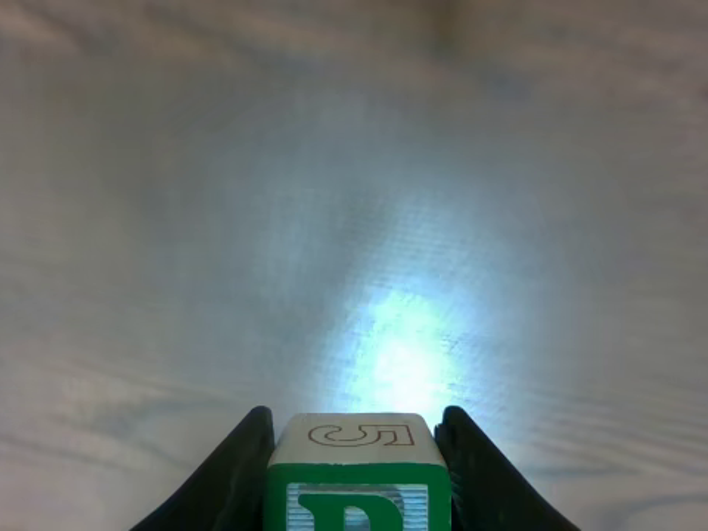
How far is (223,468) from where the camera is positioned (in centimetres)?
6.9

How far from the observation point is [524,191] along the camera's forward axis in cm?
19.6

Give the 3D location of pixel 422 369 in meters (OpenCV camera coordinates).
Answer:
(0.035, 0.053, 0.244)

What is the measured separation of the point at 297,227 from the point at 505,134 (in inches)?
3.77

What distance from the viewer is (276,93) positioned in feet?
0.627

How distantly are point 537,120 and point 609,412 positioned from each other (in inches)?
6.02

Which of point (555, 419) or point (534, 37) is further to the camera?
point (555, 419)

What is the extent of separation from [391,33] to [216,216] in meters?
0.108

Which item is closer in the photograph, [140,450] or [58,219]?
[58,219]

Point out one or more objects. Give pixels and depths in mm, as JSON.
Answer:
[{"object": "green letter block", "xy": [356, 471], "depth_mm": 73}]

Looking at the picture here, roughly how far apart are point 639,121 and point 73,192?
24.4 cm

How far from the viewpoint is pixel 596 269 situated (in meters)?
0.208

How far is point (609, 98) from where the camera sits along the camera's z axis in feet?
0.580

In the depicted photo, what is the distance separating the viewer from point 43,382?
28.4cm

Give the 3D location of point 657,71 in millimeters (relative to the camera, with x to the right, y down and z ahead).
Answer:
(108, -69, 171)

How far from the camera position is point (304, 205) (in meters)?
0.211

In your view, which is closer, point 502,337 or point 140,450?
point 502,337

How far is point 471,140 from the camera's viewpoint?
0.190 metres
